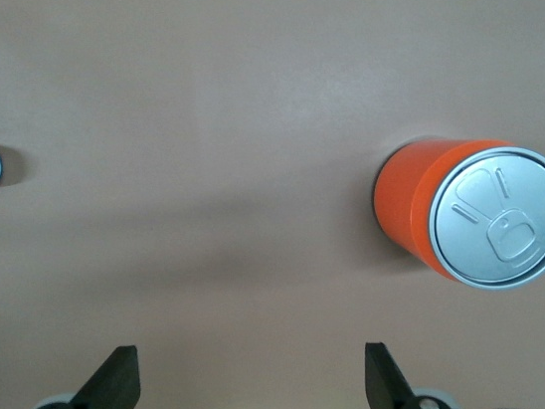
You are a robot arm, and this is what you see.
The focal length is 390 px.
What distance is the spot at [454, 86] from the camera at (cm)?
The picture puts the spot at [454, 86] at a depth of 59.3 cm.
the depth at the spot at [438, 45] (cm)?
The picture puts the spot at [438, 45] at a depth of 58.3 cm.
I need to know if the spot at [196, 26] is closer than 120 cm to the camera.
yes
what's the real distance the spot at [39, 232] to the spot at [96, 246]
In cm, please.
The distance separating the spot at [39, 232] and the spot at [96, 246] is roughly 9.4 cm.
